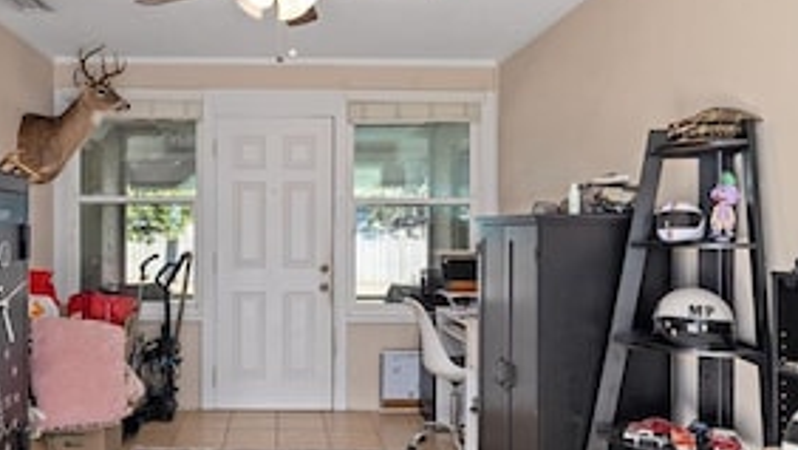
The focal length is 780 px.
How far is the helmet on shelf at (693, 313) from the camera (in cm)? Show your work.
Opposite edges: (652, 316), (734, 316)
Actual size ≈ 26.1 cm
Apparent size = 734 - 652 = 82 px
Distance = focal length · actual size / apparent size = 780 · 26.1 / 82 = 248.3 cm
